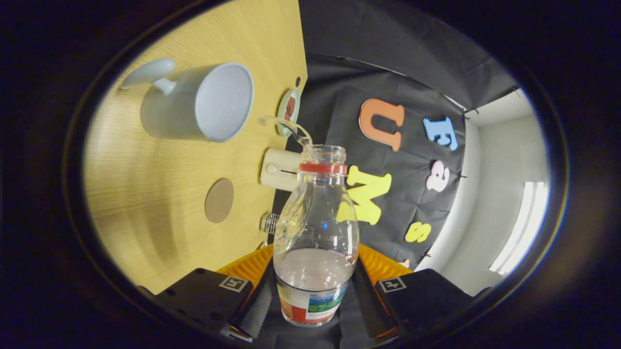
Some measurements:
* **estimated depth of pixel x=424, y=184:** 0.899 meters.
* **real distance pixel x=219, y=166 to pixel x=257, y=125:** 0.171 meters.
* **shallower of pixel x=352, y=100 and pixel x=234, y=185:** Pixel x=234, y=185.
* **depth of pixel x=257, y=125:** 0.362 meters.
